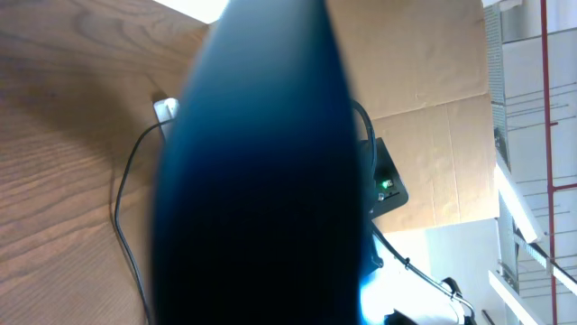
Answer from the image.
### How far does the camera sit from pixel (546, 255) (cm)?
about 275.3 cm

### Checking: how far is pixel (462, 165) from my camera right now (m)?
about 0.883 m

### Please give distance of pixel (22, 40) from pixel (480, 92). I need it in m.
about 0.964 m

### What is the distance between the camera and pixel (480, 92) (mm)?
about 813 mm

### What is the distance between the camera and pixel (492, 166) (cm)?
about 87.1 cm

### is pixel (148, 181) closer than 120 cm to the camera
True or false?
true

